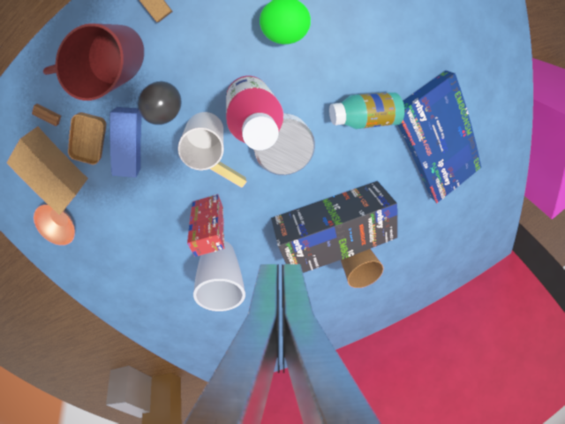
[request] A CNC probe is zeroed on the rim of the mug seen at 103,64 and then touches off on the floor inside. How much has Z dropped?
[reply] Approximately 85 mm.
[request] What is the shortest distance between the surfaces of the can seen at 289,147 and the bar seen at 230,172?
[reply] Approximately 37 mm.
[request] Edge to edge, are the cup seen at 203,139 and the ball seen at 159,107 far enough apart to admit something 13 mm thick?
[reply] Yes.
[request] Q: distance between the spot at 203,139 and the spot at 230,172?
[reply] Approximately 64 mm.
